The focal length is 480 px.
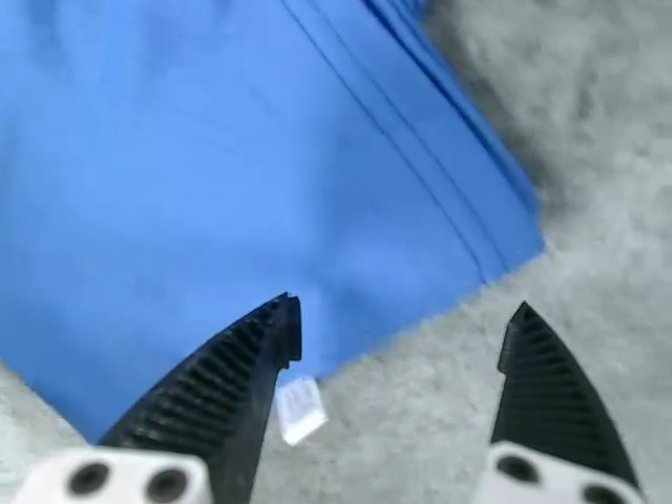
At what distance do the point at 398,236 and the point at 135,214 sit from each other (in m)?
0.088

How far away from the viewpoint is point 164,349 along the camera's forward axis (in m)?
0.182

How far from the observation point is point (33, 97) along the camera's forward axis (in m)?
0.151

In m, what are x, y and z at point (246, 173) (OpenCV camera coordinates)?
(-0.026, -0.022, 0.147)

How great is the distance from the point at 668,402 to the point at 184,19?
0.637 feet

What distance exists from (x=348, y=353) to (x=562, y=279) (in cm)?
7.3

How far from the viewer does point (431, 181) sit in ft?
0.461

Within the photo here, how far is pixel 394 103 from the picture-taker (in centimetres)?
13.4

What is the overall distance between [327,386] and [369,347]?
0.083 feet

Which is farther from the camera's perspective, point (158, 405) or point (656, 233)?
point (656, 233)

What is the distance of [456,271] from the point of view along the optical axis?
14.9cm

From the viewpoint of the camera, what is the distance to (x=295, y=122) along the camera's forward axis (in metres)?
0.141

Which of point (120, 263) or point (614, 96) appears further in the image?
point (120, 263)

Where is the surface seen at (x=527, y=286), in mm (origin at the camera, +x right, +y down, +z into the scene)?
(62, 13, 150)

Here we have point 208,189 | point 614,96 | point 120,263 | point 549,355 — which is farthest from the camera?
point 120,263

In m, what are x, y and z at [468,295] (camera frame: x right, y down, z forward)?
(0.045, 0.016, 0.154)

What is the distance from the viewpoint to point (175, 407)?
3.53 inches

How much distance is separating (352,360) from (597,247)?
0.285 feet

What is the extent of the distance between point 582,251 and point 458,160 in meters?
0.047

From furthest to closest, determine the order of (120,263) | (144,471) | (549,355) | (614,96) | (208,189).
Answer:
(120,263) → (208,189) → (614,96) → (549,355) → (144,471)

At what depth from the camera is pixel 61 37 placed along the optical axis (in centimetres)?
14.3

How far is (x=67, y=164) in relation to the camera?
159mm

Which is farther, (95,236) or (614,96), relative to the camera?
(95,236)
